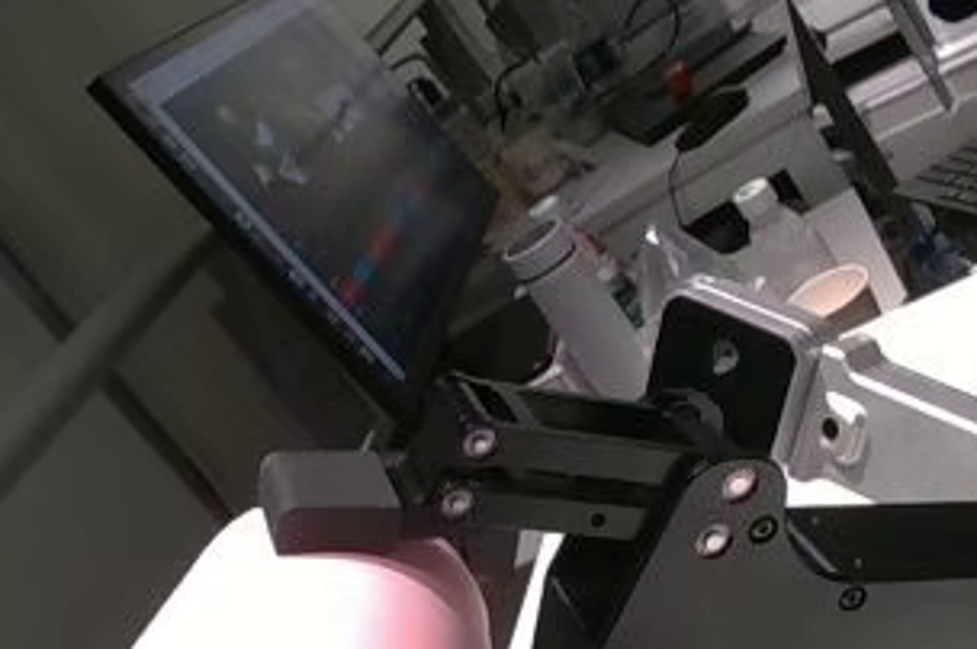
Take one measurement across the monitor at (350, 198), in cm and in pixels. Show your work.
Physical size ~ 37.5 cm
Edges: (190, 28), (452, 307)
Size in pixels = sqrt((452 - 190)**2 + (307 - 28)**2) = 383 px
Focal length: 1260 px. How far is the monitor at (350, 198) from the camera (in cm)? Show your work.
Depth = focal length * physical size / size in pixels = 1260 * 37.5 / 383 = 123.4 cm
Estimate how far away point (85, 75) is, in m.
1.67
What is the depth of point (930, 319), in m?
0.72
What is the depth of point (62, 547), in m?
1.26
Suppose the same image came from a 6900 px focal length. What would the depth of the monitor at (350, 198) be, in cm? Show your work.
Depth = focal length * physical size / size in pixels = 6900 * 37.5 / 383 = 675.6 cm
